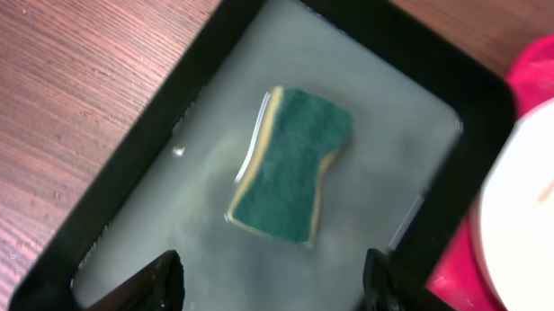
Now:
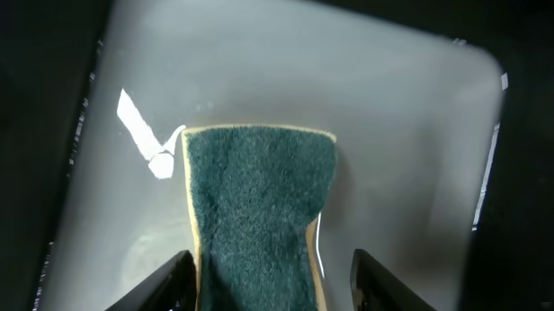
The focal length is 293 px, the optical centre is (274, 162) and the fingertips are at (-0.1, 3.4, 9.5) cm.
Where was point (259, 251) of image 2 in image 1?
[298, 157]
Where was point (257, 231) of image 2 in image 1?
[301, 147]
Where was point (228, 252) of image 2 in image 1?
[282, 151]
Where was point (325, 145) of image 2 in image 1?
[352, 117]
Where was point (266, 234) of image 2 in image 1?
[304, 150]
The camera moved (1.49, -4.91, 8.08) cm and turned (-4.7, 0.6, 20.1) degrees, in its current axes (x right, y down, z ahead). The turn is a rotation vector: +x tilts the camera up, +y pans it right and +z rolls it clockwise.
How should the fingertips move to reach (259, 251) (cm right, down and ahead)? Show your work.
Match in image 1: (298, 157)
Lens distortion: small
With the camera's turn undone = (298, 157) rotated by (4.7, -0.6, -20.1) degrees = (288, 126)
Parallax in y = 126 − 251 = -125 px
Pixels from centre = 126 − 162 = -36 px
Depth = (focal length × move down − pixels from centre × move ahead) ÷ parallax = (293 × (-4.91) − (-36) × 8.08) ÷ (-125) = (-1438.63 − (-290.88)) ÷ (-125) = -1147.75 ÷ (-125) = 9.2 cm
Right of the camera = (x − centre x) × depth ÷ focal length = (259 − 274) × 9.2 ÷ 293 = -0.5 cm
Down from the camera = (y − centre y) × depth ÷ focal length = (251 − 162) × 9.2 ÷ 293 = 2.8 cm
Offset = (right, down, depth) − fingertips = (-0.5, 2.8, 9.2) − (-0.1, 3.4, 9.5) = (-0.4, -0.6, -0.3) cm
Between the fingers? yes
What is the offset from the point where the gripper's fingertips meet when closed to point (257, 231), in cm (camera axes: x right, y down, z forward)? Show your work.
Match in image 1: (301, 147)
Lens distortion: small
With the camera's turn undone = (301, 147) rotated by (4.7, -0.6, -20.1) degrees = (287, 115)
Parallax in y = 115 − 231 = -116 px
Pixels from centre = 115 − 162 = -47 px
Depth = (focal length × move down − pixels from centre × move ahead) ÷ parallax = (293 × (-4.91) − (-47) × 8.08) ÷ (-116) = (-1438.63 − (-379.76)) ÷ (-116) = -1058.87 ÷ (-116) = 9.1 cm
Right of the camera = (x − centre x) × depth ÷ focal length = (257 − 274) × 9.1 ÷ 293 = -0.5 cm
Down from the camera = (y − centre y) × depth ÷ focal length = (231 − 162) × 9.1 ÷ 293 = 2.1 cm
Offset = (right, down, depth) − fingertips = (-0.5, 2.1, 9.1) − (-0.1, 3.4, 9.5) = (-0.4, -1.3, -0.4) cm
Between the fingers? maybe
